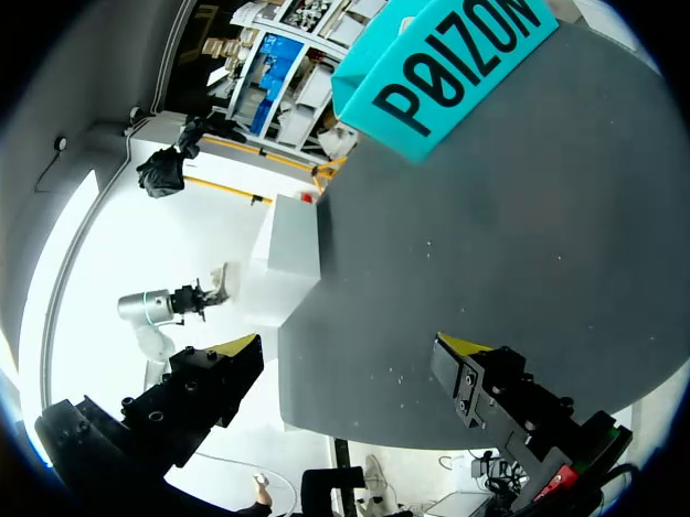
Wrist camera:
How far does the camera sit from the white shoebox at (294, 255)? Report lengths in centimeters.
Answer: That's 59.4 cm.
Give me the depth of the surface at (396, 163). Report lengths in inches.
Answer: 16.1 in or so.
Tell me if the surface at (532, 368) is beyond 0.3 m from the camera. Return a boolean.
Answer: false
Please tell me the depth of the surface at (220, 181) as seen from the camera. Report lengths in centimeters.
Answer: Looks like 203.2 cm.
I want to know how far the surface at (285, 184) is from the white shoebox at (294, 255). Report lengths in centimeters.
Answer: 193.0 cm
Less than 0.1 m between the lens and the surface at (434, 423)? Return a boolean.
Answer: false
